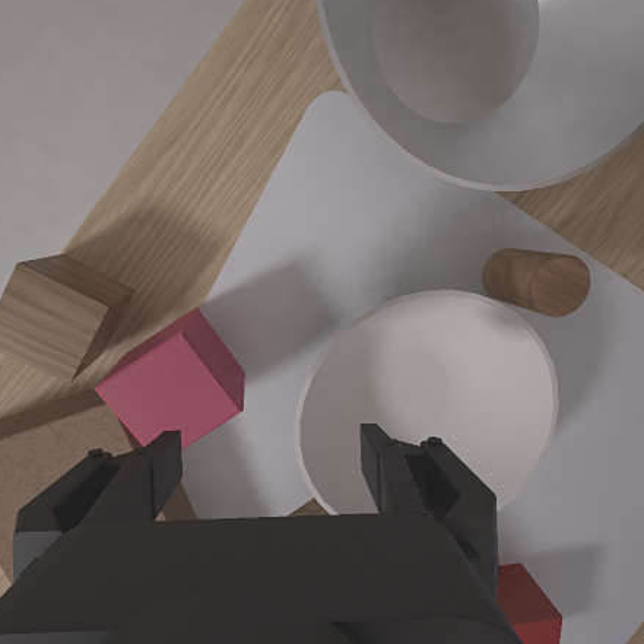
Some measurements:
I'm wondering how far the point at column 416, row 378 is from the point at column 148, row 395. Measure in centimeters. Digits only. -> 16.0
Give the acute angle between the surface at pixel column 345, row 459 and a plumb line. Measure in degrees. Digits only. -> 45
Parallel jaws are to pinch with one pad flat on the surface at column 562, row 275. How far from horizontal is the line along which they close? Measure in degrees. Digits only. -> 90
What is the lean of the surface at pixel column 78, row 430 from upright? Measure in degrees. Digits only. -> 90
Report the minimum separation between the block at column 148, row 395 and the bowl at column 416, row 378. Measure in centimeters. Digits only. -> 2.7
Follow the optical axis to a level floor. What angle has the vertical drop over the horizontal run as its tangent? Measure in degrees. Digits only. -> 71
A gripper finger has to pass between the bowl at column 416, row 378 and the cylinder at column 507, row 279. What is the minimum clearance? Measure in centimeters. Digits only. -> 0.8
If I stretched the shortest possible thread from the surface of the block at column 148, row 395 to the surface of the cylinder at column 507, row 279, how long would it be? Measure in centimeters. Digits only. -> 15.7
